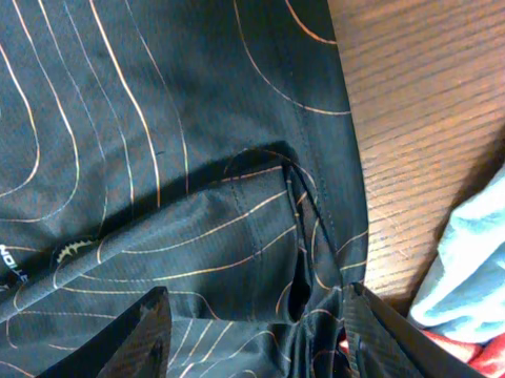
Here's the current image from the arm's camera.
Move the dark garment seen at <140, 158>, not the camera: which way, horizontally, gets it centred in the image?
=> right
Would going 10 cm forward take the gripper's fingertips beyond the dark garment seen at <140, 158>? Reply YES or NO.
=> YES
